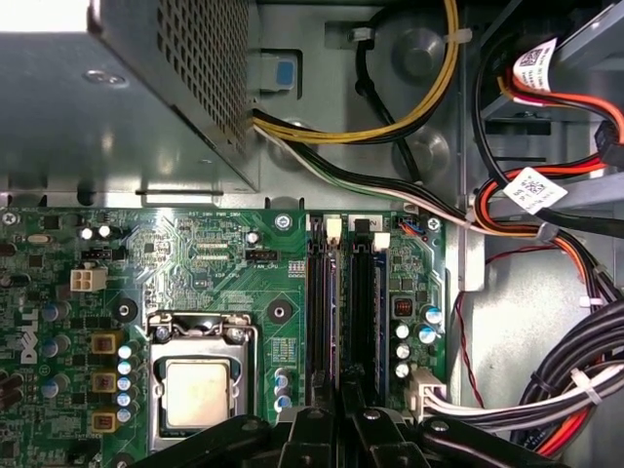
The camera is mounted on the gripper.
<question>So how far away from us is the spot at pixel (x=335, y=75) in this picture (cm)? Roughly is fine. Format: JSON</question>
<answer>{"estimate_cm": 20}</answer>
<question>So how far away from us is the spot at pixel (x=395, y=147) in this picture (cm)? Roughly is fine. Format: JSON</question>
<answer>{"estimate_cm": 20}</answer>
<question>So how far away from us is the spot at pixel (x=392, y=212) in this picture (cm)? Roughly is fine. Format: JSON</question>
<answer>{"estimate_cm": 19}</answer>
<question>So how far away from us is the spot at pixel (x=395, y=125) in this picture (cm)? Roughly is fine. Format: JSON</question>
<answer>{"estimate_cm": 16}</answer>
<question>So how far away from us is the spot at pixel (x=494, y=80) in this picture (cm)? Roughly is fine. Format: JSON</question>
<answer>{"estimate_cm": 16}</answer>
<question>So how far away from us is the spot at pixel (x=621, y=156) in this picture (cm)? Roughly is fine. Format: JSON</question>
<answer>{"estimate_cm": 11}</answer>
